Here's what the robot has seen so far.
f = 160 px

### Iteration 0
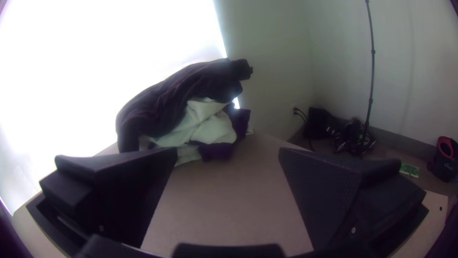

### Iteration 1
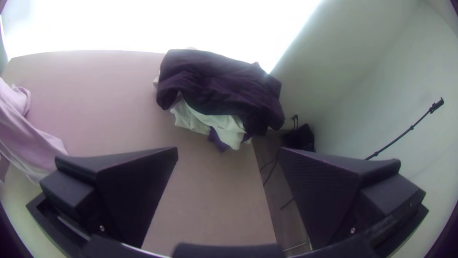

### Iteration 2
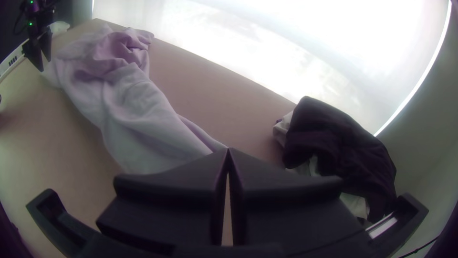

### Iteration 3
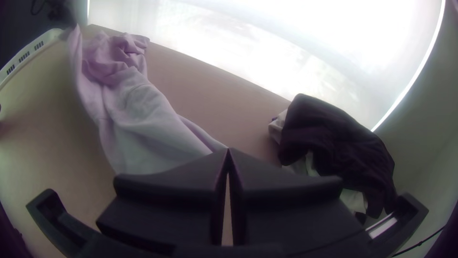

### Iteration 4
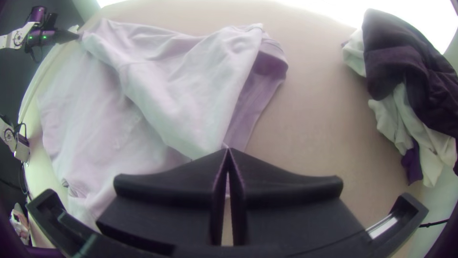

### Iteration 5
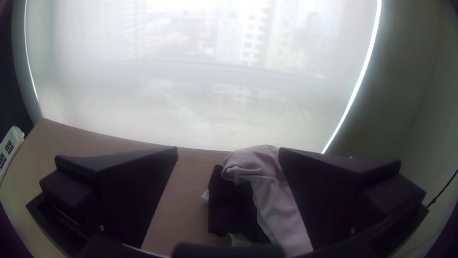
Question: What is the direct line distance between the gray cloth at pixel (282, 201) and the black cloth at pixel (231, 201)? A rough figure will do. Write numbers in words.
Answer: four inches

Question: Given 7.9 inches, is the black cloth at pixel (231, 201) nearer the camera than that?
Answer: no

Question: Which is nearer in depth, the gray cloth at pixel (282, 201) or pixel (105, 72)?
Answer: the gray cloth at pixel (282, 201)

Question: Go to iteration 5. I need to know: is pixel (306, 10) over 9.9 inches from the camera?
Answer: yes

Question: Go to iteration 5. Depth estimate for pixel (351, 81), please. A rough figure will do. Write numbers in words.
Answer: twenty-one inches

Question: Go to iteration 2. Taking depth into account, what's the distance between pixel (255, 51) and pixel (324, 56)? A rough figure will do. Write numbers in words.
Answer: eleven inches

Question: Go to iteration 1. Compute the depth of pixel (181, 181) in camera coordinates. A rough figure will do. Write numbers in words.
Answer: twelve inches

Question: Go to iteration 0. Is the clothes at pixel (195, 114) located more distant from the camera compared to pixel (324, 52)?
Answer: no

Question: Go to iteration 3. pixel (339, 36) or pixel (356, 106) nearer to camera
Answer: pixel (339, 36)

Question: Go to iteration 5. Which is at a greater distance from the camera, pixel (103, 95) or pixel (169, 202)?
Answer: pixel (103, 95)

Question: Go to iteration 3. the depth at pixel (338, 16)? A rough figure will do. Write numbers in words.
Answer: sixteen inches

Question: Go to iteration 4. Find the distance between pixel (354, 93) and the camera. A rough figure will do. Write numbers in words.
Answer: eight inches

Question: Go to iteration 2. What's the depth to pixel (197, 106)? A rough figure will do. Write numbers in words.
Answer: fourteen inches

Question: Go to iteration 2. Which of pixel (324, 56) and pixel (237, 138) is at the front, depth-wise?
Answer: pixel (237, 138)

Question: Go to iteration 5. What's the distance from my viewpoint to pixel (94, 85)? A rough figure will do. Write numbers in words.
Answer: twenty-two inches

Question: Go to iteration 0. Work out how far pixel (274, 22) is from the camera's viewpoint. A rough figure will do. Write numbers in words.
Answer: thirty-eight inches

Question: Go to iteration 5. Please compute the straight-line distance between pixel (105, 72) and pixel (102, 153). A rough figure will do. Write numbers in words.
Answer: thirteen inches

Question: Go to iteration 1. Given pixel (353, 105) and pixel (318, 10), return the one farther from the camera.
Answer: pixel (353, 105)

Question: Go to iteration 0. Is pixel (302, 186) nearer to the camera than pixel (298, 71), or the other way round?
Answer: pixel (302, 186)

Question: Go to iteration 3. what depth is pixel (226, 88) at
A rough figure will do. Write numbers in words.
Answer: seventeen inches

